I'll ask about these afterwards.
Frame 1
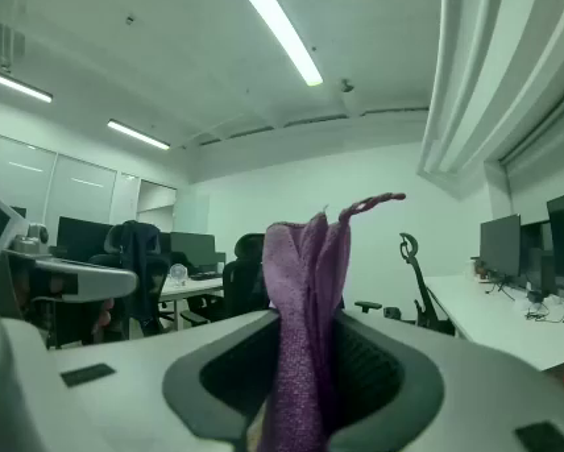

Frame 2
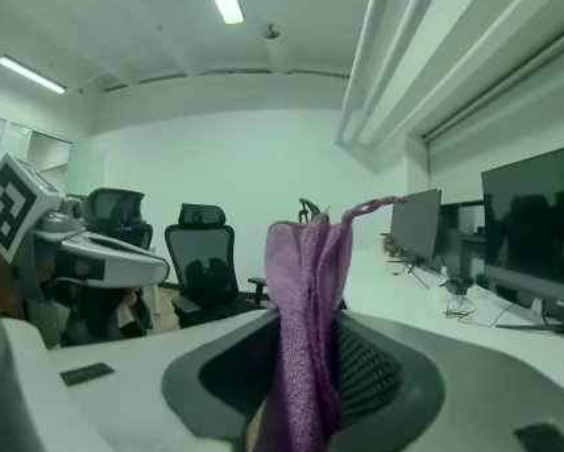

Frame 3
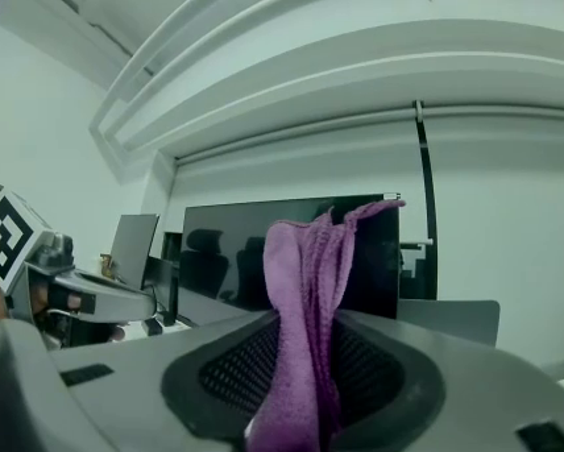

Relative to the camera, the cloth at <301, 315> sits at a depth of ten centimetres.
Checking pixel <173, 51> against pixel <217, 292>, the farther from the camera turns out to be pixel <173, 51>.
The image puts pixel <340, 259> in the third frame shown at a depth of ten centimetres.
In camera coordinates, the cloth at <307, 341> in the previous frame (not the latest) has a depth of nine centimetres.
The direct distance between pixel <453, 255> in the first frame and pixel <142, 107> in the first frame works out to five hundred twenty-six centimetres.
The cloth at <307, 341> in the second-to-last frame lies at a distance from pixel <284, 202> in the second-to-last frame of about two hundred twenty-six centimetres.
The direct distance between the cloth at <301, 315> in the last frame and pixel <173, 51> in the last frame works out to two hundred ninety-two centimetres.
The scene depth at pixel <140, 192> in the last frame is one hundred thirty-nine centimetres.
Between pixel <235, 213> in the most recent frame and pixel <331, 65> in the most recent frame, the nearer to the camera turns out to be pixel <235, 213> in the most recent frame.
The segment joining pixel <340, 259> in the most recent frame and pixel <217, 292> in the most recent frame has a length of forty-seven centimetres.
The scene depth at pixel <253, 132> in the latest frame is one hundred nine centimetres.
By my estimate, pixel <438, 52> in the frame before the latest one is sixty-six centimetres from the camera.
